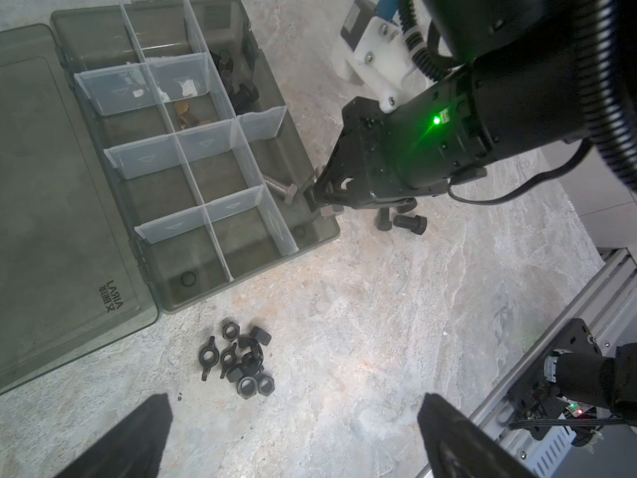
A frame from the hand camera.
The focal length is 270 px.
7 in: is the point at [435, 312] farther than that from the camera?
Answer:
Yes
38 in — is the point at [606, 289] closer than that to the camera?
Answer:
Yes
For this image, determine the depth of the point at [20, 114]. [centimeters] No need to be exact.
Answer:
25 cm
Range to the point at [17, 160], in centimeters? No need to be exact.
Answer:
24 cm
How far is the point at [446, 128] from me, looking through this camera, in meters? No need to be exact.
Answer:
0.16 m
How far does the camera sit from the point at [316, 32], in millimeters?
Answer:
424 mm
